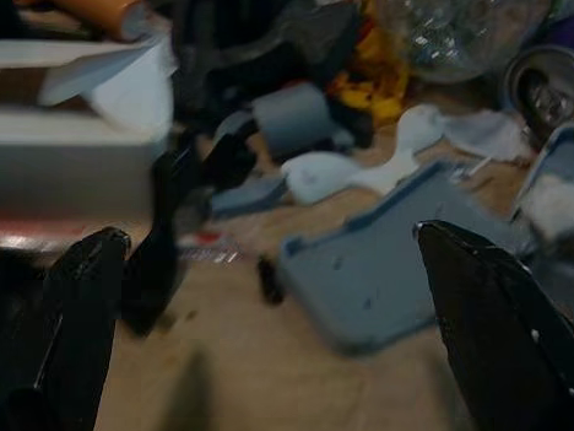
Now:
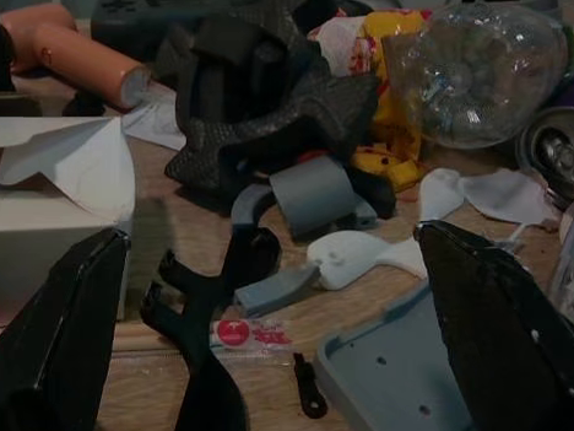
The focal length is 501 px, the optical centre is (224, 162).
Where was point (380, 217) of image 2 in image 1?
[357, 147]
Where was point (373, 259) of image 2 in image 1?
[344, 181]
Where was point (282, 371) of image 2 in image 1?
[247, 267]
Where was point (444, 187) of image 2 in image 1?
[423, 122]
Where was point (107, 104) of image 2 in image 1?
[108, 37]
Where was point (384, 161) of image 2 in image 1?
[368, 98]
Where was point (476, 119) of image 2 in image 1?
[455, 51]
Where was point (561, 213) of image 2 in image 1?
[535, 152]
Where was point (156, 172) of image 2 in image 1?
hidden
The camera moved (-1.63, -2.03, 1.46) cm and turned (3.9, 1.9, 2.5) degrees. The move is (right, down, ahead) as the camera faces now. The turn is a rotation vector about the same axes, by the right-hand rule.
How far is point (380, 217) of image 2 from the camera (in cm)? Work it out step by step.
In image 1: (357, 147)
Lens distortion: small
Without the rotation = (357, 147) rotated by (-3.9, -1.9, -2.5) degrees = (339, 176)
Disparity in x = 339 − 380 = -41 px
Pixels from centre = 339 − 224 = 115 px
Depth = (focal length × move right − pixels from centre × move ahead) / disparity = (501 × (-1.63) − 115 × 1.46) / (-41) = (-816.63 − 167.9) / (-41) = -984.53 / (-41) = 24.0 cm
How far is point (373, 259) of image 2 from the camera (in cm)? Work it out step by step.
In image 1: (344, 181)
Lens distortion: small
Without the rotation = (344, 181) rotated by (-3.9, -1.9, -2.5) degrees = (329, 210)
Disparity in y = 210 − 259 = -49 px
Pixels from centre = 210 − 162 = 48 px
Depth = (focal length × move down − pixels from centre × move ahead) / disparity = (501 × (-2.03) − 48 × 1.46) / (-49) = (-1017.03 − 70.08) / (-49) = -1087.11 / (-49) = 22.2 cm
